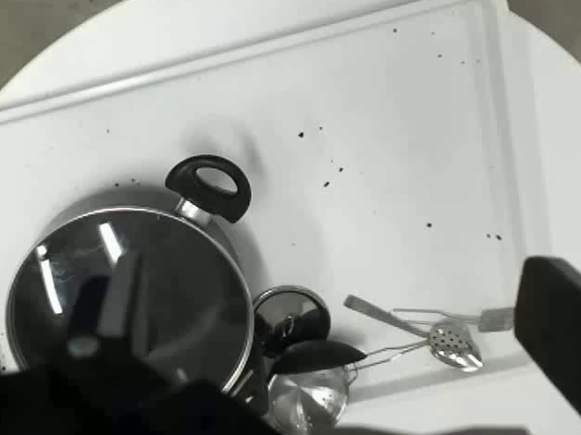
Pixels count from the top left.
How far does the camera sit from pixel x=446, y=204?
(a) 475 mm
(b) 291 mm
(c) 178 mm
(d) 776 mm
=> d
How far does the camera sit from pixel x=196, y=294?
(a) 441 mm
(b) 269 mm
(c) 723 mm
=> c
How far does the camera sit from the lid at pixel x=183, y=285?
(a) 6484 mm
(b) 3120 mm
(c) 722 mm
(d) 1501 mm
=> c
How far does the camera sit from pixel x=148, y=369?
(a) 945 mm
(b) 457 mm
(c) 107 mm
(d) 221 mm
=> c
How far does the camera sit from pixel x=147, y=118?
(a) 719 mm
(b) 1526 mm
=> a
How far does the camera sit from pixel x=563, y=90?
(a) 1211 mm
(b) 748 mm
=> b
